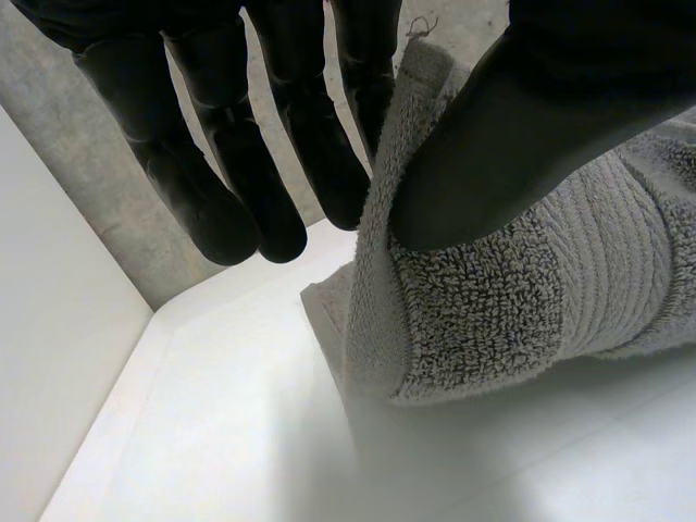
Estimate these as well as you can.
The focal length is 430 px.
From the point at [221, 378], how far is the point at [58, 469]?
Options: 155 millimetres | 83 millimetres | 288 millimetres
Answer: 155 millimetres
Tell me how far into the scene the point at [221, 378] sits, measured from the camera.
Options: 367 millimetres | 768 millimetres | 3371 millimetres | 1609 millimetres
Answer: 367 millimetres
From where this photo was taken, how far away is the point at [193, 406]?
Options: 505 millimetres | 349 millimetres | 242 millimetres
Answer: 349 millimetres
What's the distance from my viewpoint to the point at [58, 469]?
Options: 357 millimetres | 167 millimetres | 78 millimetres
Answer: 357 millimetres
